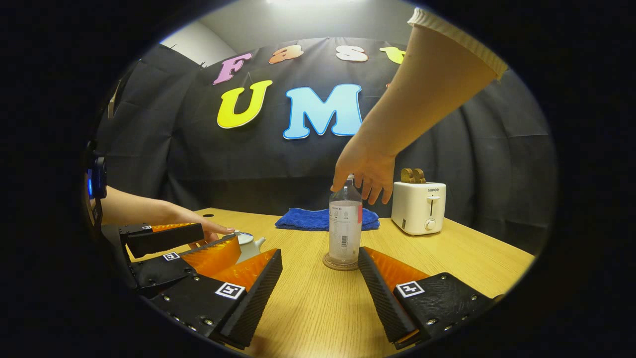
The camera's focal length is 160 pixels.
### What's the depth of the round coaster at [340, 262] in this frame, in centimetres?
28.0 centimetres

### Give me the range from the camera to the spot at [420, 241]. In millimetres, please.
347 millimetres

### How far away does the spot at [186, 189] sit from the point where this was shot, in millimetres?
674 millimetres

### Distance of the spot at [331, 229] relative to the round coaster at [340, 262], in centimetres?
8.5 centimetres

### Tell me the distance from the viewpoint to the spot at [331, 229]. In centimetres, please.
28.8 centimetres

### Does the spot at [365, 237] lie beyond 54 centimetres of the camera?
No

